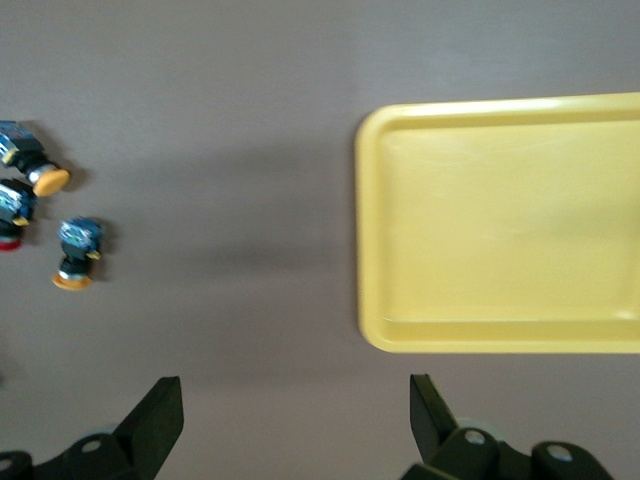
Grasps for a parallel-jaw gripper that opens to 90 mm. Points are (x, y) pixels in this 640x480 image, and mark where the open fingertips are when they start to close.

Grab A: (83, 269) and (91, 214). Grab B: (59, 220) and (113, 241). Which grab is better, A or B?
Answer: B

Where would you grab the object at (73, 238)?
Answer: [[76, 213], [91, 286]]

